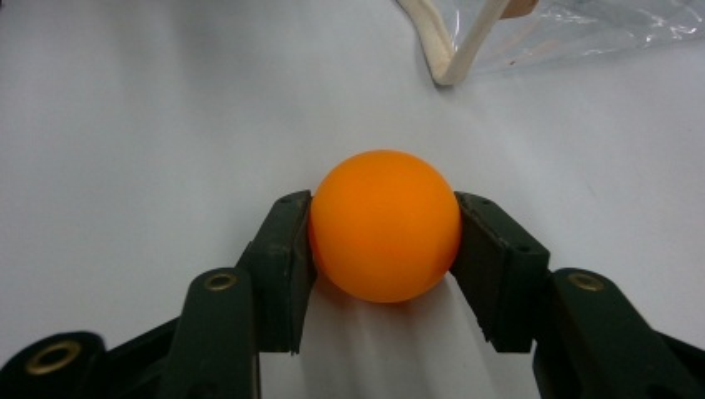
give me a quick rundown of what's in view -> A gripper with two dark jaws is closed around an orange ball above a plain whitish surface. At the top right there's a bent cream-colored strip and some clear plastic with a brownish piece by it.
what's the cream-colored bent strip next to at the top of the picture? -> It's next to a piece of clear, shiny plastic.
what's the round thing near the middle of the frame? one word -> Ball
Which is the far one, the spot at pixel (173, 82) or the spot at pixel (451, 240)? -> spot at pixel (173, 82)
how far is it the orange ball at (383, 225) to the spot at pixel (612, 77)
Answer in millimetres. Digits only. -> 149
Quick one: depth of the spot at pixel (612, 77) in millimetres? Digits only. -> 156
